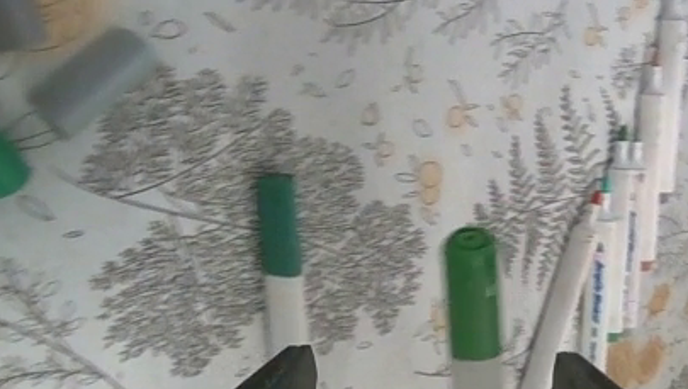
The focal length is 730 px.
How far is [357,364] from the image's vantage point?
266 mm

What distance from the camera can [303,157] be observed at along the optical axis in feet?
0.779

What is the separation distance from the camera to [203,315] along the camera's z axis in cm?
22.5

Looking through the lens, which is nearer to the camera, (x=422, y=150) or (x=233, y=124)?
(x=233, y=124)

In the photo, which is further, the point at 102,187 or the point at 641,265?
the point at 641,265

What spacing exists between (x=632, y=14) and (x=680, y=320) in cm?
20.1

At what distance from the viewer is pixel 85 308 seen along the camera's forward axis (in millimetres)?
203

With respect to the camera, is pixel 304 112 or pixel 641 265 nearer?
pixel 304 112

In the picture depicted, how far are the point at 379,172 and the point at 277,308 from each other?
0.194ft

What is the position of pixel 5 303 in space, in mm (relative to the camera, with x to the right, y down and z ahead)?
(-83, 28, 191)

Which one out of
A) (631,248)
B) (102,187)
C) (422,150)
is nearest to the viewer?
(102,187)

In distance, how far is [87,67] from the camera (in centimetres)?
18.8

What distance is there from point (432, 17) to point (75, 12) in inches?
4.67

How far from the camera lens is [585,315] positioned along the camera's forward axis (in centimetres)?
35.1

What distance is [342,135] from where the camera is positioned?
0.805 ft

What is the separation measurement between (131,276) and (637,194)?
0.247 meters

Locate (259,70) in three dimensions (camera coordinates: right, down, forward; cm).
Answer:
(-2.4, -3.5, 22.3)

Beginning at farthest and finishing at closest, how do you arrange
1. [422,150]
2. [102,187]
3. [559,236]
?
[559,236], [422,150], [102,187]

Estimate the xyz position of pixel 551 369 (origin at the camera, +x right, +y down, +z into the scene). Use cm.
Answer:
(9.8, 8.3, 33.2)

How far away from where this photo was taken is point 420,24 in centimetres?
25.7

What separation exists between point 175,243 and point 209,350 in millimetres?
37

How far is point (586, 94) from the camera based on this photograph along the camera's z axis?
322 mm
